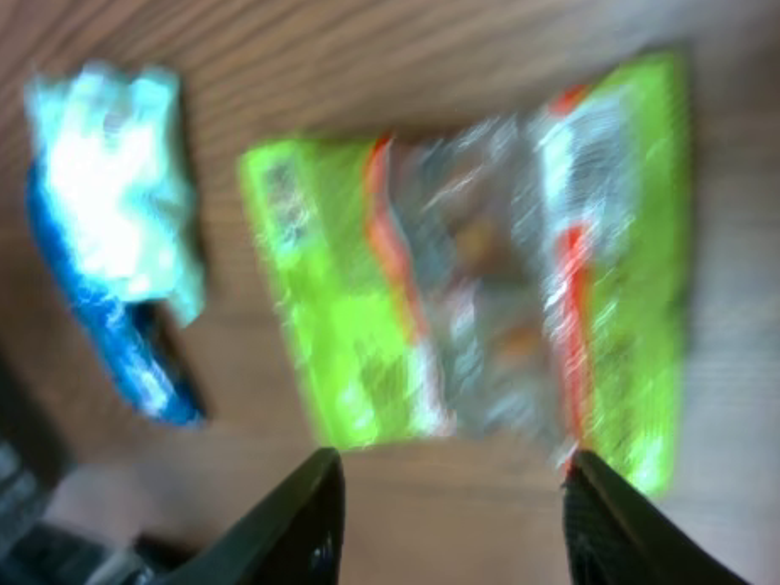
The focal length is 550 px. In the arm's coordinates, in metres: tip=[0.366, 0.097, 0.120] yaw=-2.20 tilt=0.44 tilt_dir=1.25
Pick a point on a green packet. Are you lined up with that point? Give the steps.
Green packet: at (342, 271)
Where the gripper would land: (602, 203)
Offset right in the picture ≈ -0.094 m
Offset up in the picture ≈ -0.036 m
Picture right, in the arm's axes = (cos(yaw), sin(yaw)) = (cos(-2.20), sin(-2.20)) = (-0.589, -0.808)
Picture up, in the arm's axes = (-sin(yaw), cos(yaw)) = (0.808, -0.589)
Move = offset right × picture right + offset up × picture up = -0.094 × (-0.589, -0.808) + (-0.036) × (0.808, -0.589) = (0.026, 0.097) m
New position = tip + move = (0.366, 0.097) + (0.026, 0.097) = (0.392, 0.194) m
Distance to move = √(0.026² + 0.097²) = 0.100 m
Lined up (within 0.02 m)? 0.100 ≥ 0.02, so no
